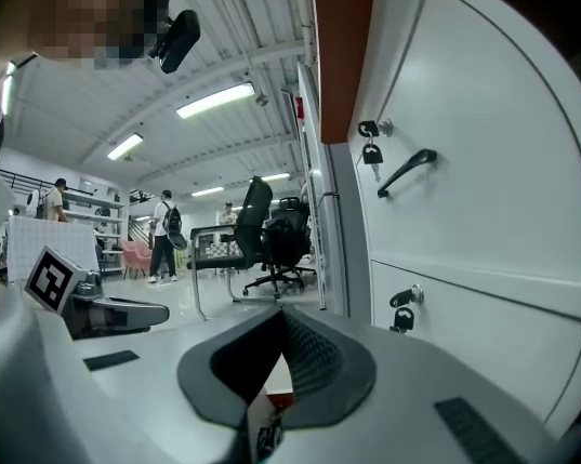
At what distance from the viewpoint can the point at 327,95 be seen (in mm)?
206

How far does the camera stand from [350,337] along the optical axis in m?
0.068

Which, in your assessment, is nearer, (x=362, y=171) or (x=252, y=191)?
(x=362, y=171)

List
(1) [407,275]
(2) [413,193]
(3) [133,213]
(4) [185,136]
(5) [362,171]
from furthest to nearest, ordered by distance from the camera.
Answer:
(3) [133,213] → (4) [185,136] → (5) [362,171] → (1) [407,275] → (2) [413,193]

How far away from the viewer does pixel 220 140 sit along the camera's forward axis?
3.095m

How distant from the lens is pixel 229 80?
1.720 m

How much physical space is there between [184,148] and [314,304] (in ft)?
13.271

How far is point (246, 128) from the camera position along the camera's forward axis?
2.895 m

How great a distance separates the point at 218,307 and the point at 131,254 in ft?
9.136

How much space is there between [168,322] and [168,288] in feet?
4.206

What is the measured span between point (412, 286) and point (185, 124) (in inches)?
145.72

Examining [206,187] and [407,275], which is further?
[206,187]

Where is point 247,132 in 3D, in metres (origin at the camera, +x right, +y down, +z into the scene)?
(-0.901, -2.102, 3.032)

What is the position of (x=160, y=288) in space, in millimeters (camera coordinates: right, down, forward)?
(-1807, 812, 1857)

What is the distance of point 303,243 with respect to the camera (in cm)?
205.0

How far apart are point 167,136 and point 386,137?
13.061 ft

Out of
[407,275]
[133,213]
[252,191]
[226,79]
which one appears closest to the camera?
[407,275]

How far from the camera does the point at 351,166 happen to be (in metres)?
0.615

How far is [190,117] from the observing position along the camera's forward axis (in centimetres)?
223.7

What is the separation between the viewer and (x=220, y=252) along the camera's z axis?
3.127m

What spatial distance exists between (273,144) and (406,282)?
12.345ft

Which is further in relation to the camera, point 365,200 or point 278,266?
point 278,266

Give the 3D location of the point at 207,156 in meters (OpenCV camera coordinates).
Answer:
(-2.027, -1.846, 3.470)
